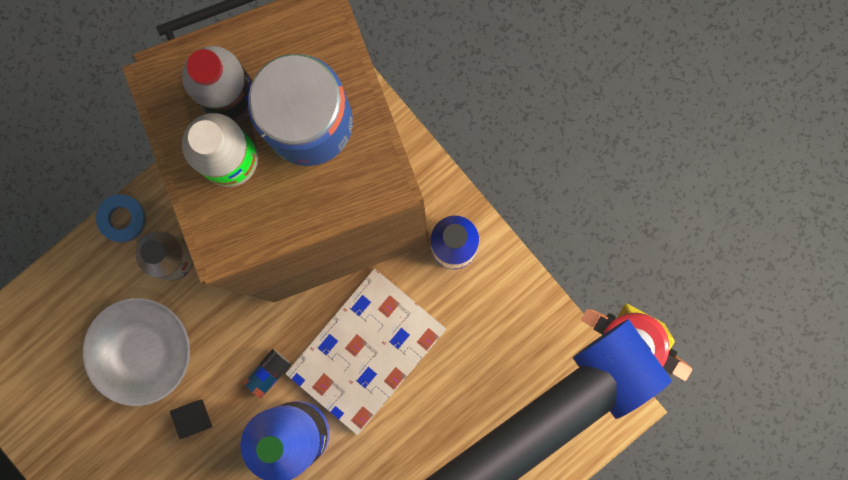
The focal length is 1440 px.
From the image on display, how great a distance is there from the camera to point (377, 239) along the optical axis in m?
1.606

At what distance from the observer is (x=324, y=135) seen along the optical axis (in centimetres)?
128.4

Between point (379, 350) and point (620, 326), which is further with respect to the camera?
point (379, 350)

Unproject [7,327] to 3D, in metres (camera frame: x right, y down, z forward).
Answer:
(-0.567, 0.119, 1.963)

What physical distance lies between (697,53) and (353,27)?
139.8cm

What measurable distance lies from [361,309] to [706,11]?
3.587 feet

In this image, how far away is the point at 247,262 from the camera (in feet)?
4.589

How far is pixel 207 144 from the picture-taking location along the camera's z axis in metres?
1.265

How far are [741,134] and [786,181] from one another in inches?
4.71

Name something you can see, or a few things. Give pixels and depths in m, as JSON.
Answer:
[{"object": "jar", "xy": [300, 109], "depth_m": 1.270}, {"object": "bowl", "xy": [136, 352], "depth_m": 1.954}]

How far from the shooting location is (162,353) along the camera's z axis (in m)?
1.953

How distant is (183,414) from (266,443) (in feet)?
1.008

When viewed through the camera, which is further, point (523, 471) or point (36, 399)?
point (36, 399)

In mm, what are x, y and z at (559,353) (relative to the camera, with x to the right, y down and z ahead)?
(183, 154, 1950)

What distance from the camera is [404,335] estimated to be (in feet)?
6.359

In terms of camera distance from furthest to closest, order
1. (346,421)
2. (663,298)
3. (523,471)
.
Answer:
(663,298) > (346,421) > (523,471)

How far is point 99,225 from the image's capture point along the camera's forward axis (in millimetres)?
1952

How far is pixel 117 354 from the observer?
1.954 meters
